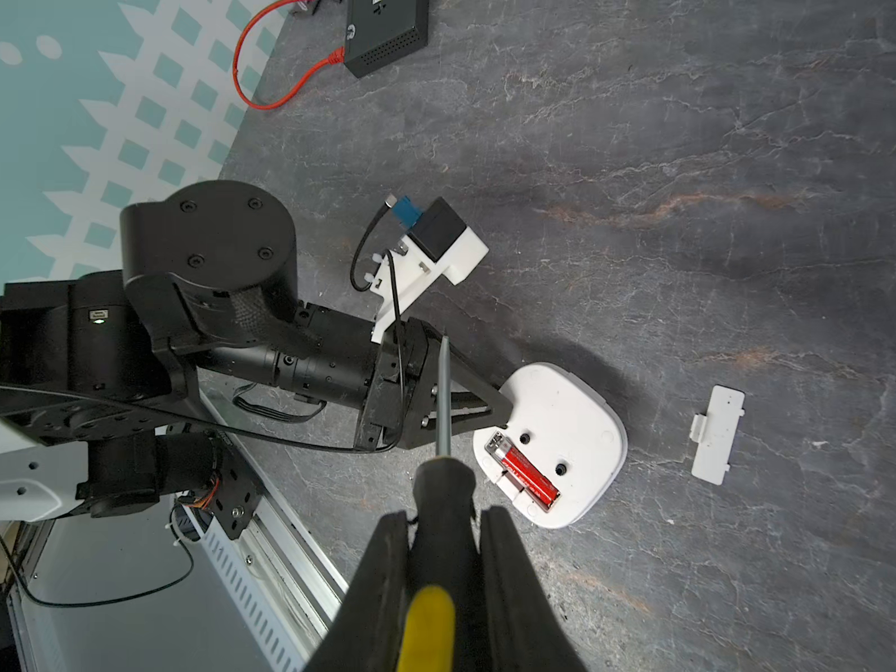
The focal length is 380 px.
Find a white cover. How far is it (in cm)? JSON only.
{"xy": [717, 433], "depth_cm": 25.0}
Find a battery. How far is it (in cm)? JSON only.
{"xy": [529, 477], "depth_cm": 26.5}
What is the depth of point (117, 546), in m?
0.550
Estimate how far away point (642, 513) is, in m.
0.263
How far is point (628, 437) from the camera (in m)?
0.274
